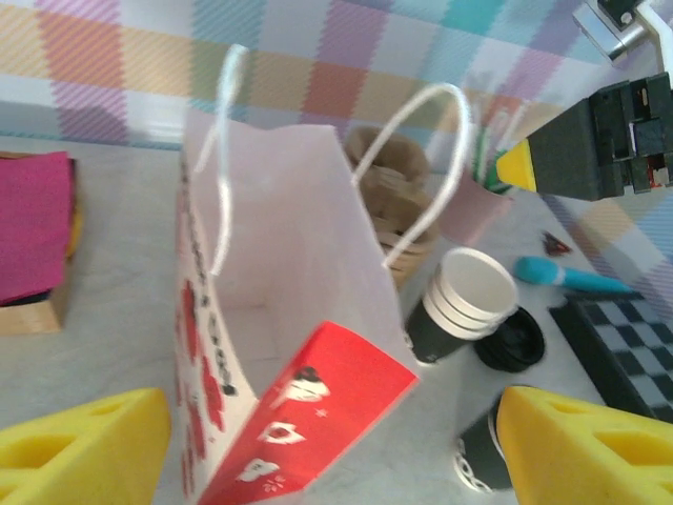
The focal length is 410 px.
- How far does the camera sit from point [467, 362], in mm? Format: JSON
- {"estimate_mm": 545}
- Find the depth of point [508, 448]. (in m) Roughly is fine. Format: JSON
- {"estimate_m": 0.09}
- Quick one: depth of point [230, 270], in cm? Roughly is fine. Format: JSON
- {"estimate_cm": 44}
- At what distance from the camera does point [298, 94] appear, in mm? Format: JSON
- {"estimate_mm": 649}
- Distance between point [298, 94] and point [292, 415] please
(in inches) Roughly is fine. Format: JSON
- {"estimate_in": 20}
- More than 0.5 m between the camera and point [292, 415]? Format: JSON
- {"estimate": false}
